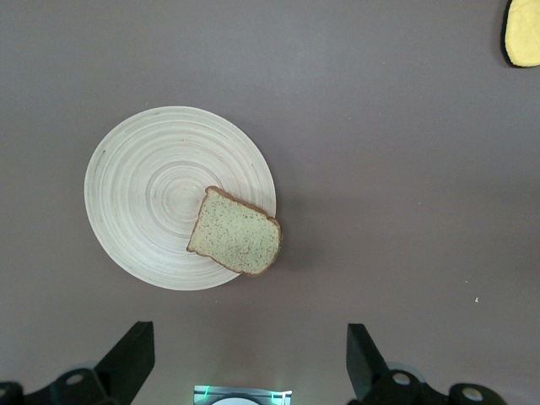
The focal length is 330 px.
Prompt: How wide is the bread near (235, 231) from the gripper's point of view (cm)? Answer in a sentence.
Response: The width across the bread near (235, 231) works out to 14.0 cm.

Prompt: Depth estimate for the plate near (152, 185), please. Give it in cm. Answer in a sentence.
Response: The distance from the camera to the plate near (152, 185) comes out to 53.1 cm.

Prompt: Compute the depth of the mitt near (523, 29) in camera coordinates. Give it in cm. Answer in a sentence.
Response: From the lens, the mitt near (523, 29) is about 48.2 cm away.

